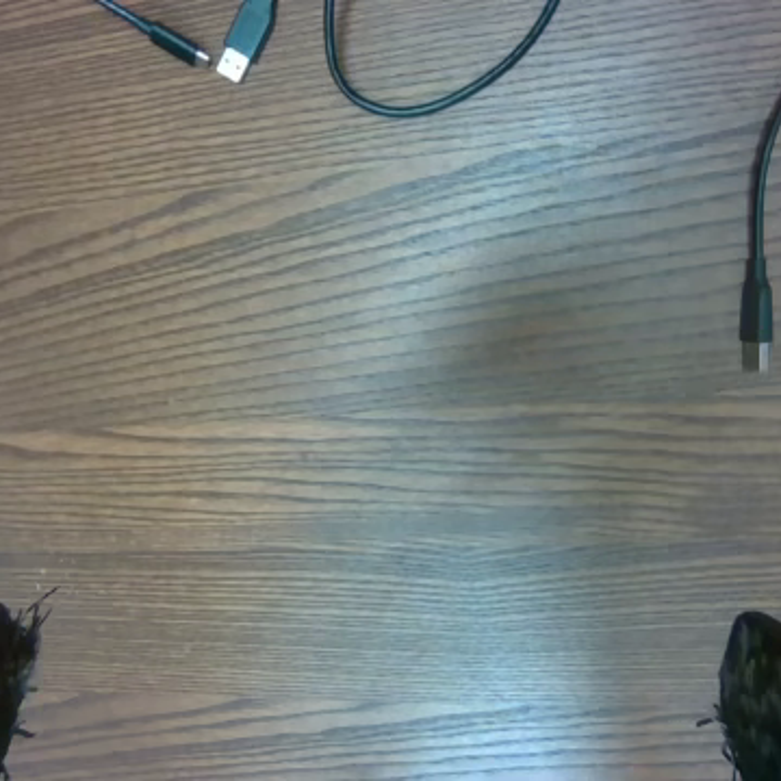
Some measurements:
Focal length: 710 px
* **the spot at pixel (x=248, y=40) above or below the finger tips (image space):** Above.
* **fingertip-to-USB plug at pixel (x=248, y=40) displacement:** Left by 6.7 cm; up by 8.3 cm; forward by 29.8 cm.
